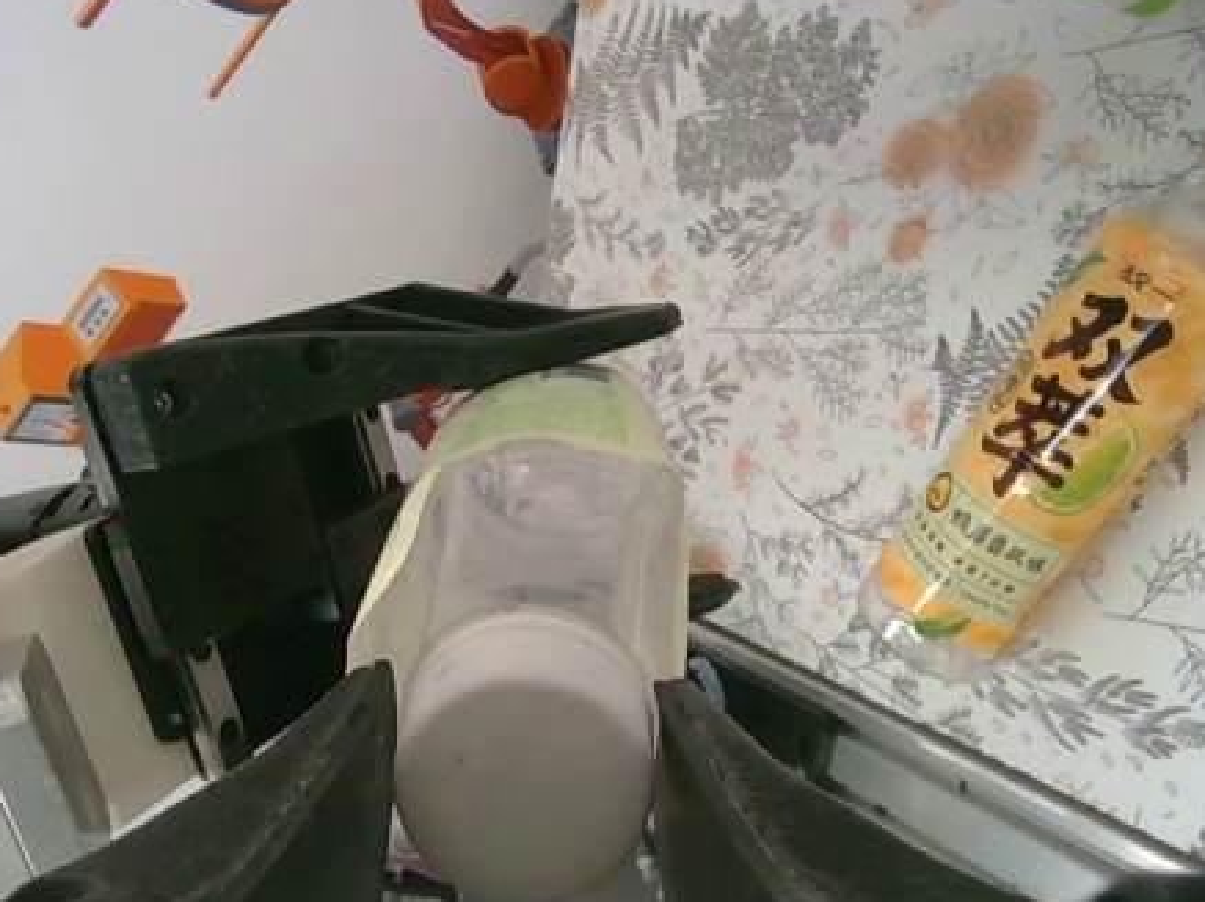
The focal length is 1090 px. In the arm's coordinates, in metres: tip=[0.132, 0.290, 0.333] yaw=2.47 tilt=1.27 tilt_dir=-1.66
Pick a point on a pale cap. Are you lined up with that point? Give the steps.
Pale cap: pixel (525, 776)
Where the gripper would land if it went straight down: (522, 695)
Gap right in the picture ~ 0.014 m
Gap up in the picture ~ -0.008 m
Picture right, in the arm's axes = (cos(yaw), sin(yaw)) = (cos(2.47), sin(2.47)) = (-0.783, 0.622)
Picture up, in the arm's axes = (-sin(yaw), cos(yaw)) = (-0.622, -0.783)
Move = gap right * picture right + gap up * picture up = 0.014 * (-0.783, 0.622) + (-0.008) * (-0.622, -0.783) = (-0.006, 0.015) m
Target = tip + move = (0.132, 0.290) + (-0.006, 0.015) = (0.126, 0.305) m
Length of the move = sqrt((-0.006)**2 + 0.015**2) = 0.016 m
Lined up (within 0.02 m)? 0.016 < 0.02, so yes
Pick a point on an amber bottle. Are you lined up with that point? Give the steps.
Amber bottle: pixel (1040, 437)
Where the gripper would land if it went straight down: (522, 695)
Gap right in the picture ~ -0.103 m (measured parallel to the ground, though from here the point appears right of the landing spot)
Gap up in the picture ~ 0.074 m
Picture right, in the arm's axes = (cos(yaw), sin(yaw)) = (cos(2.47), sin(2.47)) = (-0.783, 0.622)
Picture up, in the arm's axes = (-sin(yaw), cos(yaw)) = (-0.622, -0.783)
Move = gap right * picture right + gap up * picture up = -0.103 * (-0.783, 0.622) + 0.074 * (-0.622, -0.783) = (0.035, -0.122) m
Target = tip + move = (0.132, 0.290) + (0.035, -0.122) = (0.167, 0.168) m
Length of the move = sqrt(0.035**2 + (-0.122)**2) = 0.127 m
Lined up (within 0.02 m)? 0.127 >= 0.02, so no
